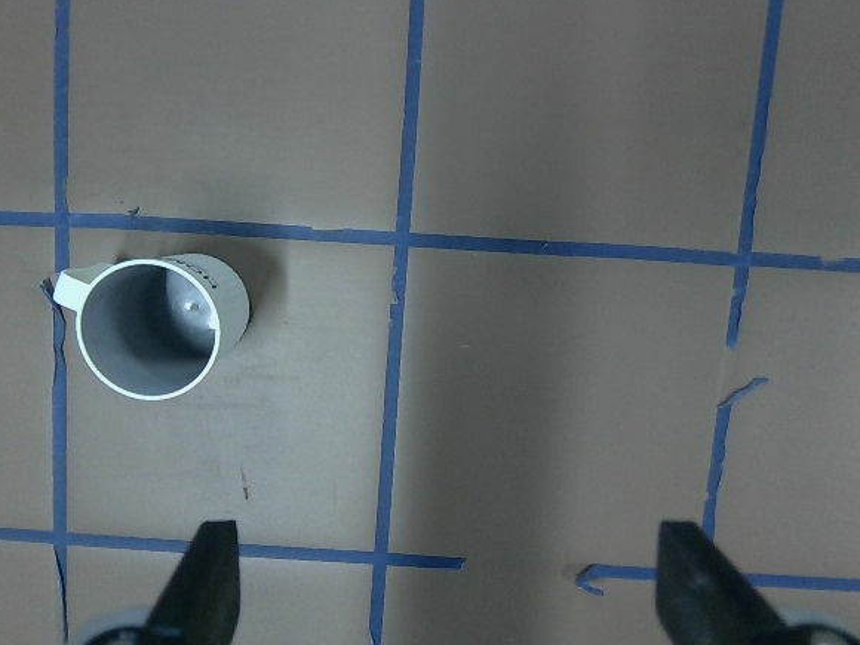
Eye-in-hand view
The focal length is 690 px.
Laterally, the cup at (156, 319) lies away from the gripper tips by 18.2 cm left.
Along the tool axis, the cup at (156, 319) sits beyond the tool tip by 33.2 cm.
